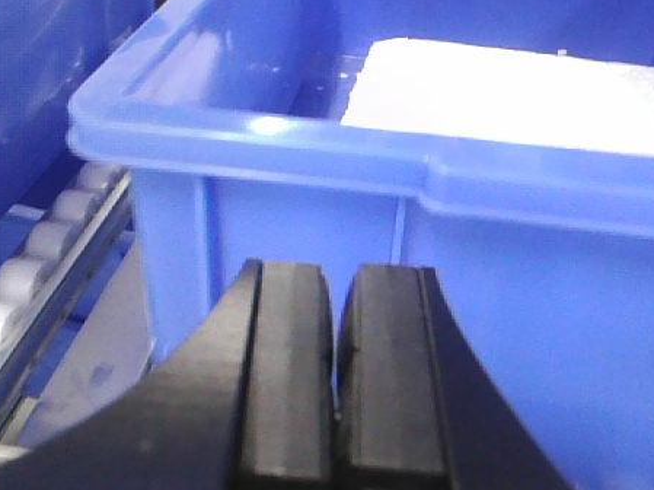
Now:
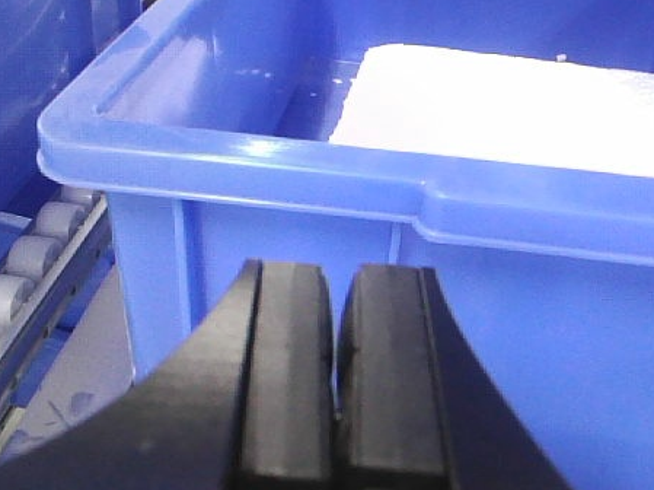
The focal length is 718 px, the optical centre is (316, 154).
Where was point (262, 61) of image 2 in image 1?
[272, 54]
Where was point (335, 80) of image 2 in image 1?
[341, 75]
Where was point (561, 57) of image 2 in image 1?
[561, 51]
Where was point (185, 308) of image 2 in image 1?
[205, 281]
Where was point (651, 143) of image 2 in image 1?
[647, 133]
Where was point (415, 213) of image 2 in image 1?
[420, 186]
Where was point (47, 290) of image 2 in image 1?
[65, 274]
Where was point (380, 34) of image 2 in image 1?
[386, 28]
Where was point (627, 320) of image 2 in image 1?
[617, 290]
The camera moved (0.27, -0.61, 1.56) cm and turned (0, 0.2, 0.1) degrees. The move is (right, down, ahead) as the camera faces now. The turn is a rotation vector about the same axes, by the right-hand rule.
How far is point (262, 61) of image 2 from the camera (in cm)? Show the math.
Match in image 1: (272, 54)
Lens distortion: small
Corrected for the turn = (272, 54) rotated by (0, -0.2, -0.1) degrees = (269, 54)
Disparity in x = 269 - 262 = 7 px, too small to triangulate
Depth ~ 47.5 cm
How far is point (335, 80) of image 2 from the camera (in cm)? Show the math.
Match in image 1: (341, 75)
Lens distortion: small
Corrected for the turn = (341, 75) rotated by (0, -0.2, -0.1) degrees = (338, 75)
Disparity in y = 75 - 80 = -5 px, too small to triangulate
Depth ~ 63.3 cm
